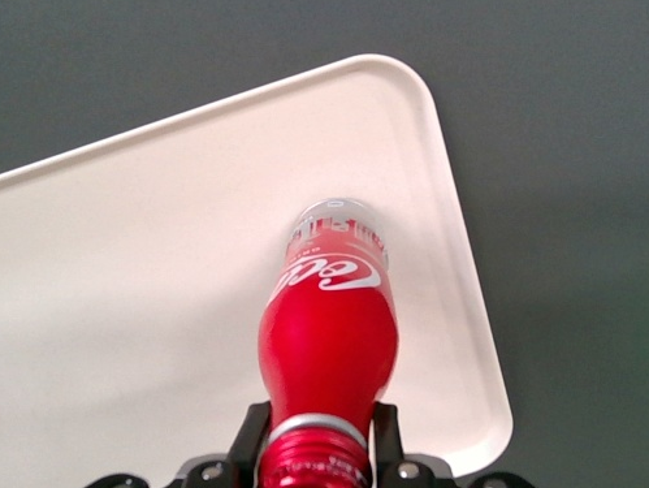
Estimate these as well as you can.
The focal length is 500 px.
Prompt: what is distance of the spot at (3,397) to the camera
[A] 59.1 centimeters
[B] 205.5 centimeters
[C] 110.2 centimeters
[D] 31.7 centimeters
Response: [D] 31.7 centimeters

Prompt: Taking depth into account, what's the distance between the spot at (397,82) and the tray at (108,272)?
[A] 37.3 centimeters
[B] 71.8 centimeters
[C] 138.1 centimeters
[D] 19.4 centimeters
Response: [D] 19.4 centimeters

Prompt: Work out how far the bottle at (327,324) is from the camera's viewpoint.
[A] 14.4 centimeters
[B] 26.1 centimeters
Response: [A] 14.4 centimeters

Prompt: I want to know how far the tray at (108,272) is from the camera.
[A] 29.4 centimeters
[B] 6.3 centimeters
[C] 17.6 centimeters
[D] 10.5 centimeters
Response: [A] 29.4 centimeters

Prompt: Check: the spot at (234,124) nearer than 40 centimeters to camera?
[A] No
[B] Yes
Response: [B] Yes

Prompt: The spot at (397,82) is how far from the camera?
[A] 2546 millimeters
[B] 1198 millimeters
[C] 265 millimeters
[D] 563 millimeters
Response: [C] 265 millimeters

